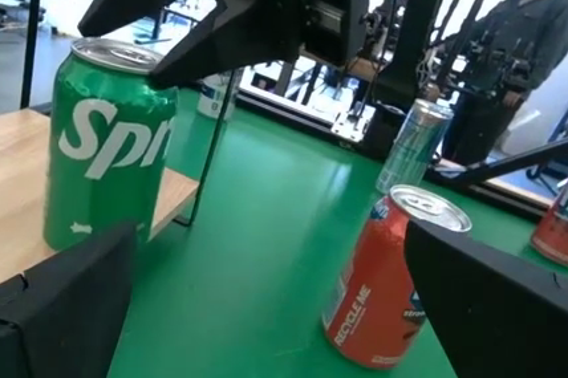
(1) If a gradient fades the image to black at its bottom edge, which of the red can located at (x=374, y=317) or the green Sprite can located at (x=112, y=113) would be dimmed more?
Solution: the red can
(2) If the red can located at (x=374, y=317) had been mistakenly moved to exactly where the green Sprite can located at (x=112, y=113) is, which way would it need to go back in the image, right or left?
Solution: right
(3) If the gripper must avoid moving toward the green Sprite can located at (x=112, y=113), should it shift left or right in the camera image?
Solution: right
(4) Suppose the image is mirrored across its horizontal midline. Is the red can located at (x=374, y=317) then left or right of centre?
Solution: right
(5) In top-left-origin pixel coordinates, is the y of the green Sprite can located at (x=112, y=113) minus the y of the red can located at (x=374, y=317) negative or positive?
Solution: negative
